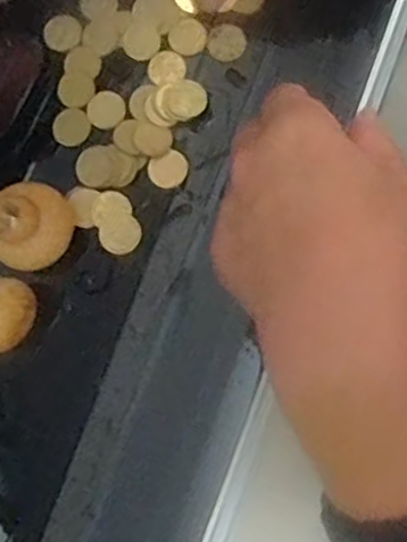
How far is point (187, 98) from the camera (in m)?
0.353
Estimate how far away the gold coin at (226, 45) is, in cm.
36.4
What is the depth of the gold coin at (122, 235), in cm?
34.8
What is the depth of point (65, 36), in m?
0.371
